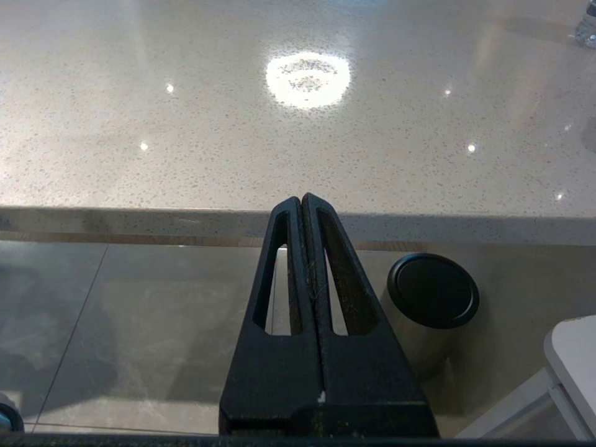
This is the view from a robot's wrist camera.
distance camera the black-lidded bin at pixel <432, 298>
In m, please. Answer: 0.917 m
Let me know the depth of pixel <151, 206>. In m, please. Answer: 0.356 m
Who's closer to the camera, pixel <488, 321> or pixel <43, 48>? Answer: Pixel <43, 48>
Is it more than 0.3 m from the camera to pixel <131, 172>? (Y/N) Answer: Y
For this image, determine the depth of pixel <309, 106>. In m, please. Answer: 0.468 m
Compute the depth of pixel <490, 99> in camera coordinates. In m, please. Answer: 0.481 m
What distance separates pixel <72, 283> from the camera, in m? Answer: 1.234 m
